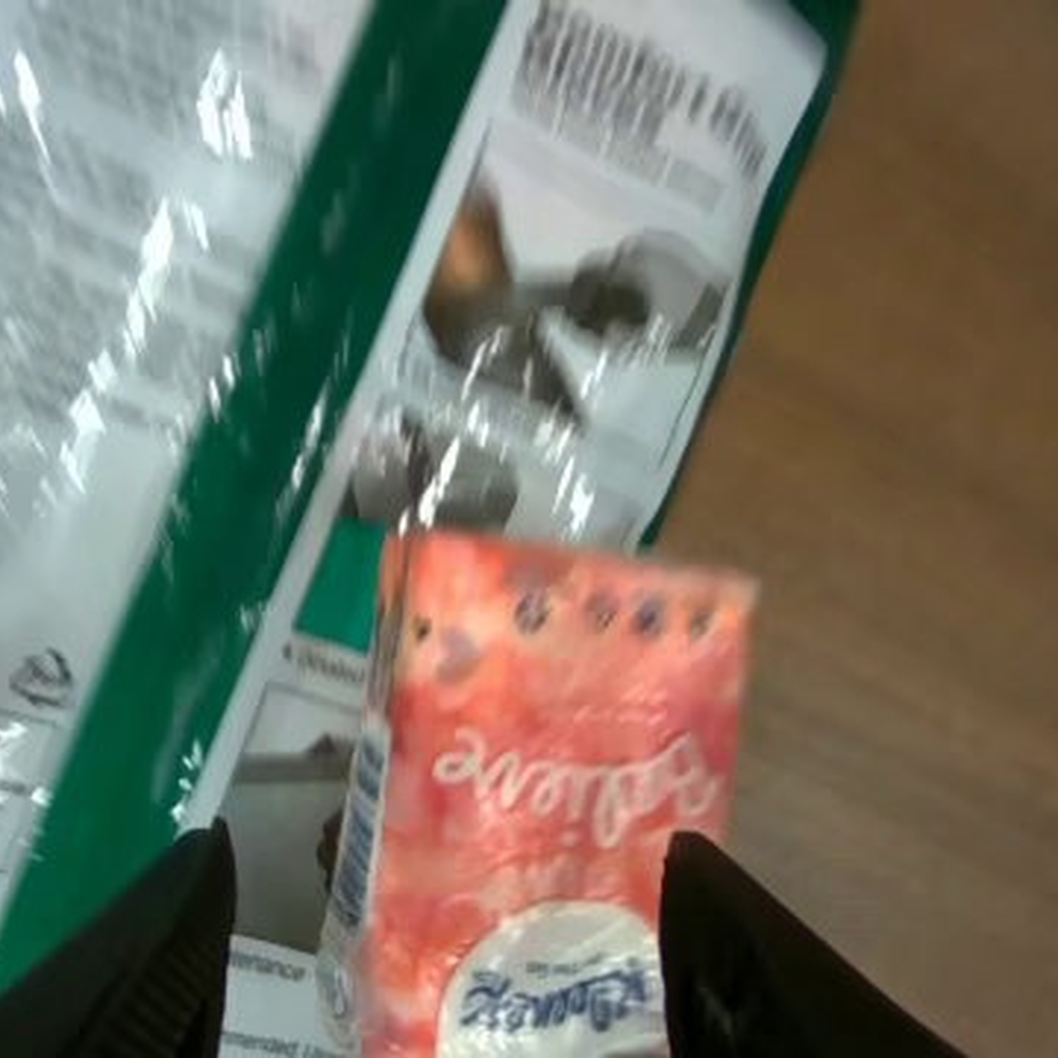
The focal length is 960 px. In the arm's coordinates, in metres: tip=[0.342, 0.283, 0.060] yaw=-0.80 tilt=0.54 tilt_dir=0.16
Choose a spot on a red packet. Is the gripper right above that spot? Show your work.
Red packet: at (551, 745)
Going straight down, the gripper lands at: (367, 793)
Offset right in the image ≈ 0.024 m
Offset up in the image ≈ 0.006 m
Image right, in the arm's axes = (cos(yaw), sin(yaw)) = (cos(-0.80), sin(-0.80)) = (0.697, -0.717)
Image up, in the arm's axes = (-sin(yaw), cos(yaw)) = (0.717, 0.697)
Move = offset right × image right + offset up × image up = 0.024 × (0.697, -0.717) + 0.006 × (0.717, 0.697) = (0.021, -0.013) m
New position = tip + move = (0.342, 0.283) + (0.021, -0.013) = (0.363, 0.270) m
Length of the move = √(0.021² + (-0.013)²) = 0.025 m
Lined up (within 0.02 m)? 0.025 ≥ 0.02, so no
